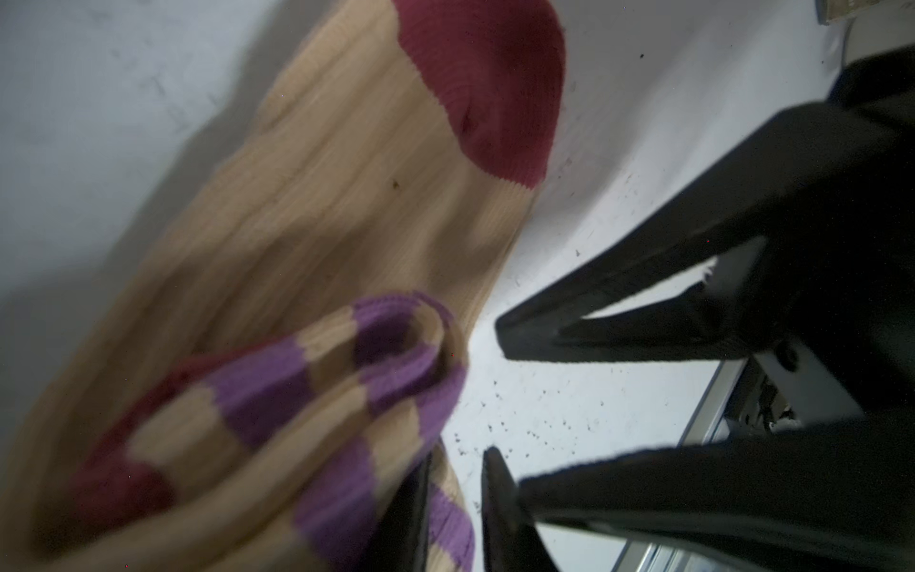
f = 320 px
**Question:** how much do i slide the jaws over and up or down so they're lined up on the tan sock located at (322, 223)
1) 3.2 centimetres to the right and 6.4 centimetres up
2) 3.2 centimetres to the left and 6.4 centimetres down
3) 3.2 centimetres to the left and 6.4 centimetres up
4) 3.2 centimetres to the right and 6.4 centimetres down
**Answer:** 3

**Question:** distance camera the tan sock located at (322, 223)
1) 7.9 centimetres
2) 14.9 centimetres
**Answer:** 1

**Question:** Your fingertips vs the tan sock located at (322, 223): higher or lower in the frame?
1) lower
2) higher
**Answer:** 1

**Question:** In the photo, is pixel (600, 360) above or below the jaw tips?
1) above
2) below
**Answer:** 1

